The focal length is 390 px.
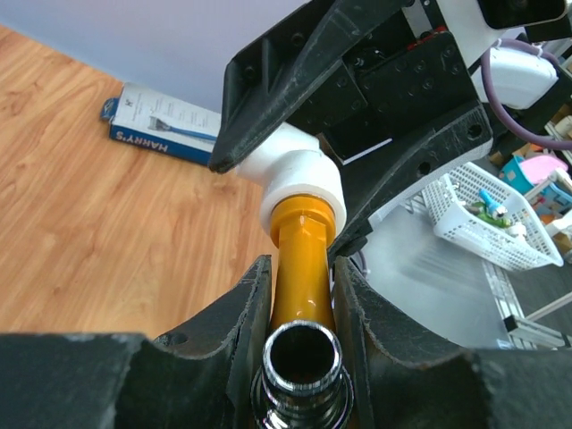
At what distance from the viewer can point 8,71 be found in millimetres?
591

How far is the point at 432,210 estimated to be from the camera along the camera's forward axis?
0.87m

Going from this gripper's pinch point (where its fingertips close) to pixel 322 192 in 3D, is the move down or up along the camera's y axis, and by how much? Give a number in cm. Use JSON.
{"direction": "up", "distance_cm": 2.7}

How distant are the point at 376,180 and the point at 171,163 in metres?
0.49

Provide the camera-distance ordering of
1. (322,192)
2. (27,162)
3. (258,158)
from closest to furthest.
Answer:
1. (322,192)
2. (258,158)
3. (27,162)

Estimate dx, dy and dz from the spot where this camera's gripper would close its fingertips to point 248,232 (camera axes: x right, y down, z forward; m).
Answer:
(-0.066, 0.010, 0.462)

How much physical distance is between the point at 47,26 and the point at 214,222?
0.48 m

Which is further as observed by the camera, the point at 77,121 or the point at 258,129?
the point at 77,121

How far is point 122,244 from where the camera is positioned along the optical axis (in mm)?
501

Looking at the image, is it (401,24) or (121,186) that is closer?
(401,24)

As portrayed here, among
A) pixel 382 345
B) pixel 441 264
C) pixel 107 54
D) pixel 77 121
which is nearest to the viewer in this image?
pixel 382 345

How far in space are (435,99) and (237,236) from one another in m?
0.43

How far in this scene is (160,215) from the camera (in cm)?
55.5

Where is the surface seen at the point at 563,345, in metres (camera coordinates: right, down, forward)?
(0.595, 0.281, 0.785)

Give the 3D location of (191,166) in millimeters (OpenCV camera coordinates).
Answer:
(-153, -78, 644)

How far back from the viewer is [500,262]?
896 mm

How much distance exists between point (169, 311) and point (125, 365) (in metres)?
0.47

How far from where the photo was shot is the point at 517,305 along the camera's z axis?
843 mm

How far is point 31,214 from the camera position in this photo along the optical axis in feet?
1.54

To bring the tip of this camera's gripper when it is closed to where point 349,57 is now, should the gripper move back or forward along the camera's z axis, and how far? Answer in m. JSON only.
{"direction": "forward", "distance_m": 0.051}

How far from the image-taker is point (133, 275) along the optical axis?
48.1 cm

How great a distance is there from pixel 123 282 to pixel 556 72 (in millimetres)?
560

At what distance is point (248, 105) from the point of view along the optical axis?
0.18 meters

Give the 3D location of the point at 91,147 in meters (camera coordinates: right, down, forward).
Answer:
(-0.280, -0.096, 0.573)

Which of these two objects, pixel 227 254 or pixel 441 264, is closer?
pixel 227 254

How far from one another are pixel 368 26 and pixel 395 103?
0.166ft

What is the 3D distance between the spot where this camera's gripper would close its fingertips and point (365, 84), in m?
0.11
